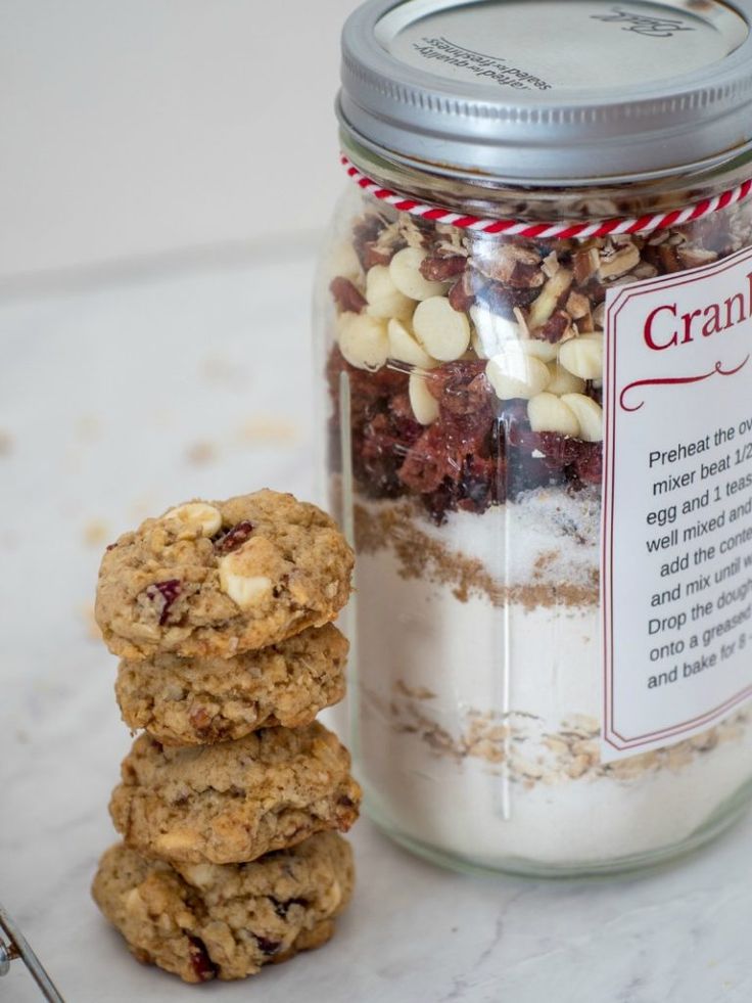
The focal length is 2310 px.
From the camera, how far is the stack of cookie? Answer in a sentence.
The camera is 0.499 metres from the stack of cookie.
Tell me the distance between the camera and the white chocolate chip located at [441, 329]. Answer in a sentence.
It's roughly 0.496 metres from the lens.
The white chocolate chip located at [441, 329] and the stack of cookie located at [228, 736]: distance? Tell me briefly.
Close to 0.099 metres.
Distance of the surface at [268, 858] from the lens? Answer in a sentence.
The depth is 0.524 metres.
